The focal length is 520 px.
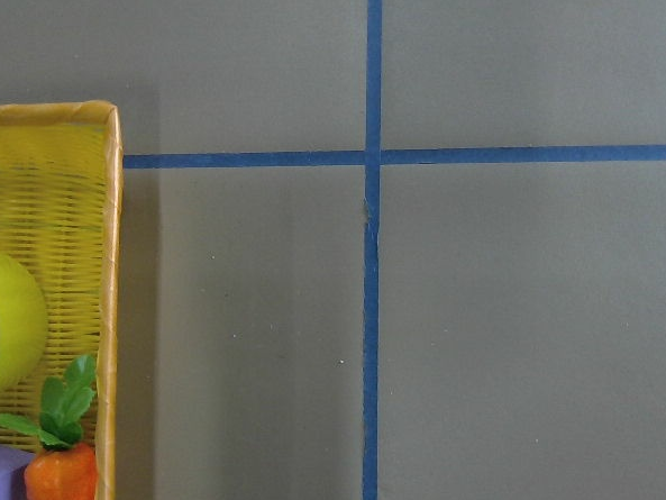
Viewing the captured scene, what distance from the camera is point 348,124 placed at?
363 mm

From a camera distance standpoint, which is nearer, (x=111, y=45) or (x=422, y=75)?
(x=422, y=75)

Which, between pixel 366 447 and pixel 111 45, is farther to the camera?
pixel 111 45

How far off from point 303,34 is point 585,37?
19.1 cm

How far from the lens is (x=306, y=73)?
1.204 ft

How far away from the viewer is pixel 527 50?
1.142 ft

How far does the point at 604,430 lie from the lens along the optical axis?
33.7cm

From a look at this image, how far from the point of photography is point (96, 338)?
374 millimetres

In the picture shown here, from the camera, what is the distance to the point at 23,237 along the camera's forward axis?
1.249 ft

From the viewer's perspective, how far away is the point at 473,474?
346 millimetres

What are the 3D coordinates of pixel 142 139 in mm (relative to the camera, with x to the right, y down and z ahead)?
(-139, -80, 379)

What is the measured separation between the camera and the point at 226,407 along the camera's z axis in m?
0.366

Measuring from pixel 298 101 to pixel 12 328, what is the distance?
0.245 meters

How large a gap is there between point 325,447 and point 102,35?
0.340 meters

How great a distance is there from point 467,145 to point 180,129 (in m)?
0.204

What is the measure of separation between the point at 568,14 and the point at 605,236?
0.151 m

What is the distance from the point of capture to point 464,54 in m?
0.354

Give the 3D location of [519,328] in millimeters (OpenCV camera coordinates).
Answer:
(123, 52, 344)

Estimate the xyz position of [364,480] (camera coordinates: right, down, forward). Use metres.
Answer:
(0.021, 0.157, 0.355)

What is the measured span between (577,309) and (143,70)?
0.347 m
